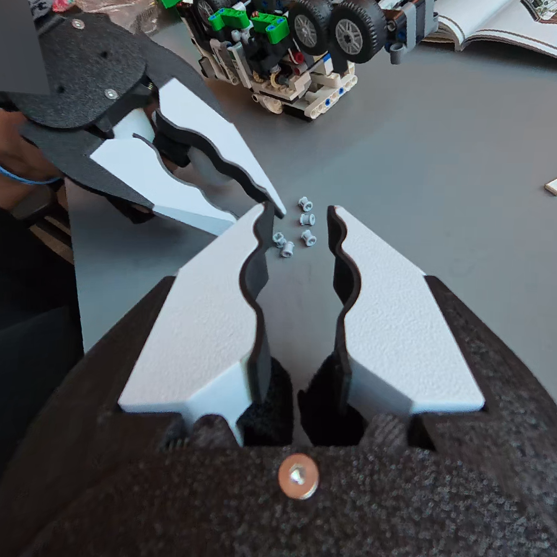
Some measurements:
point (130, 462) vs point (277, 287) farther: point (277, 287)
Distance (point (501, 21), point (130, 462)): 340 mm
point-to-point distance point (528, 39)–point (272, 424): 298 mm
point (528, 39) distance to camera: 208 mm
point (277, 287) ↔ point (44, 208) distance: 356 mm
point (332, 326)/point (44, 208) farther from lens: point (44, 208)
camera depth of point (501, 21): 224 mm
